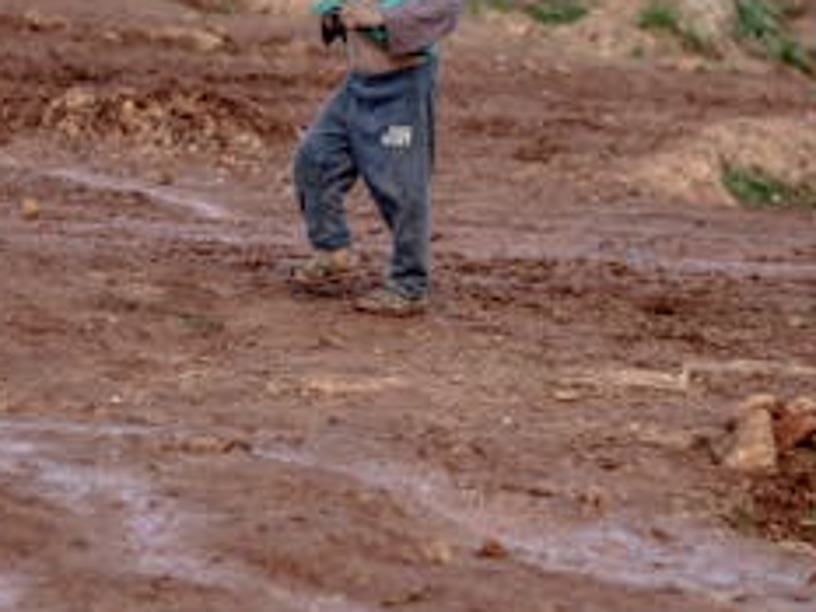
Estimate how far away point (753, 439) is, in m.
6.168
